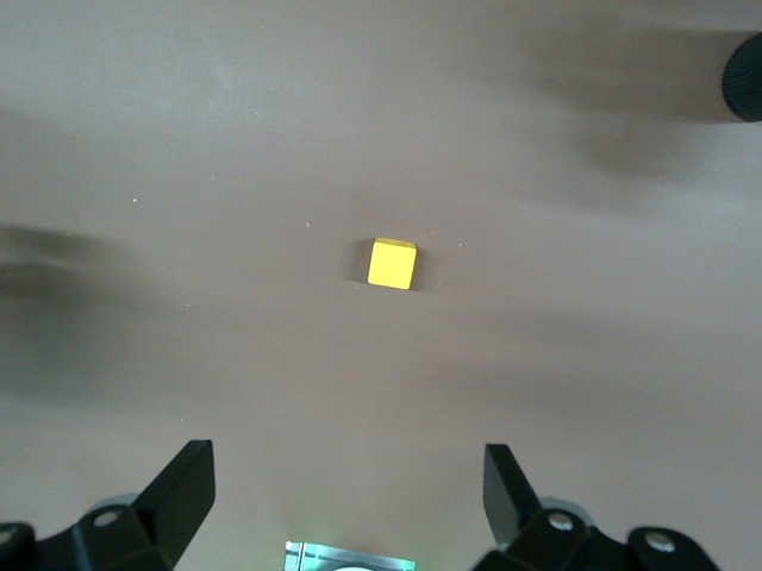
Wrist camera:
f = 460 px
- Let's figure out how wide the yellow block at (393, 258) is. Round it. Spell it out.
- five centimetres
